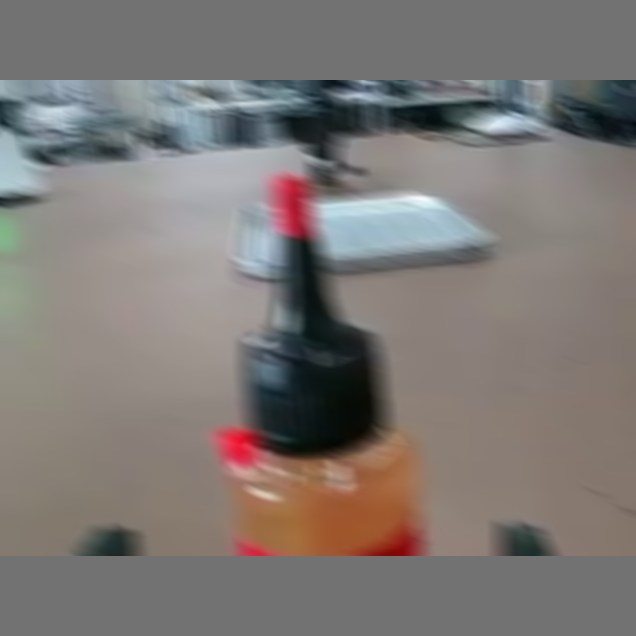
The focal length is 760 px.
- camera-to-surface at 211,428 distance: 33.7 cm
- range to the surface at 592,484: 26.3 cm
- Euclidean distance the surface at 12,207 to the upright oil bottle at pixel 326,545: 107.9 cm
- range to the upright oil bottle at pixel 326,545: 12.1 cm
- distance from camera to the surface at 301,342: 12.0 cm
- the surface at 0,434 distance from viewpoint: 35.4 cm
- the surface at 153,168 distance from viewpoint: 150.3 cm
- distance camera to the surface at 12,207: 109.1 cm
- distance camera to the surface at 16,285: 62.4 cm
